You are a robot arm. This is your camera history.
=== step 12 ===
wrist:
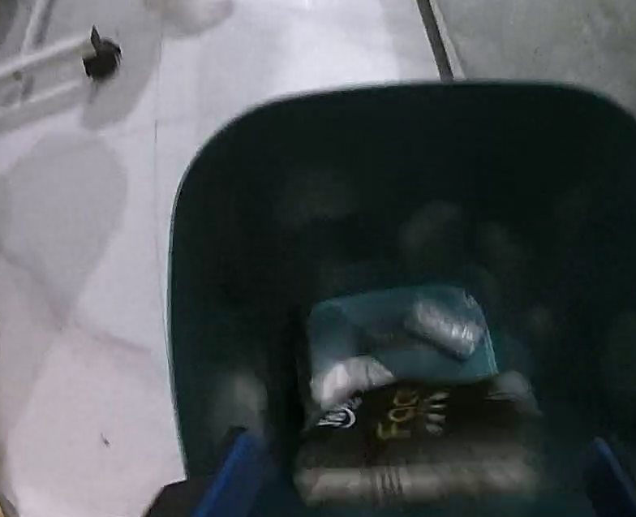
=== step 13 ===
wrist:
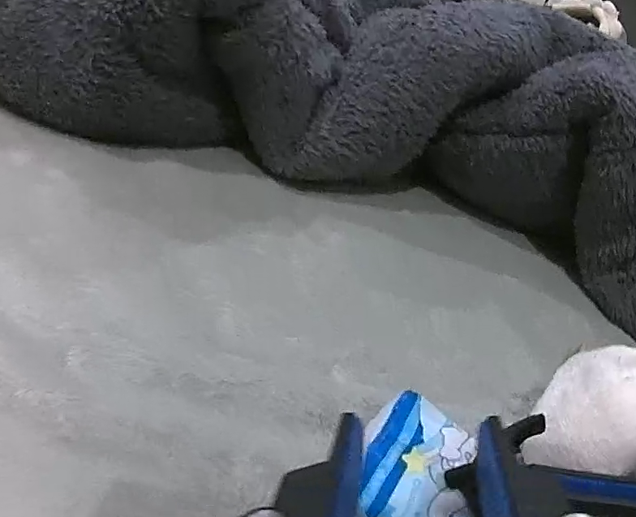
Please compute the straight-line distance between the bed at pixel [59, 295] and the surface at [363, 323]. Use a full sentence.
The surface at [363, 323] lies at a distance from the bed at pixel [59, 295] of about 13.2cm.
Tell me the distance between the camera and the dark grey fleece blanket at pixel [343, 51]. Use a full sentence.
In camera coordinates, the dark grey fleece blanket at pixel [343, 51] has a depth of 32.6cm.
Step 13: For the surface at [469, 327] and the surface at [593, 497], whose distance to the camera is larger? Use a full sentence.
Checking the surface at [469, 327] against the surface at [593, 497], the farther from the camera turns out to be the surface at [469, 327].
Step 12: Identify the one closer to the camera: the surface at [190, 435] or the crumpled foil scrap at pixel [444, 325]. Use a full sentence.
Measured from the camera, the closer of the surface at [190, 435] and the crumpled foil scrap at pixel [444, 325] is the surface at [190, 435].
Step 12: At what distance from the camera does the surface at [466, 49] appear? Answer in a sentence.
The camera's distance to the surface at [466, 49] comes out to 39.2cm.
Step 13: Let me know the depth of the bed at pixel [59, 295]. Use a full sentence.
The distance from the camera to the bed at pixel [59, 295] is 17.9cm.
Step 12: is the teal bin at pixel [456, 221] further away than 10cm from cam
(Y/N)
Y
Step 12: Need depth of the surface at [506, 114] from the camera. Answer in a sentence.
The camera's distance to the surface at [506, 114] comes out to 21.5cm.
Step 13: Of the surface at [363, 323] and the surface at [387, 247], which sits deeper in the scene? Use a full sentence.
Of the surface at [363, 323] and the surface at [387, 247], the more distant from the viewpoint is the surface at [387, 247].
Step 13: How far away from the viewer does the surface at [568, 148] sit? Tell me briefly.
The depth of the surface at [568, 148] is 28.6cm.
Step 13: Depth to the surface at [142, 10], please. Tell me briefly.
The surface at [142, 10] appears at a camera distance of 22.8cm.
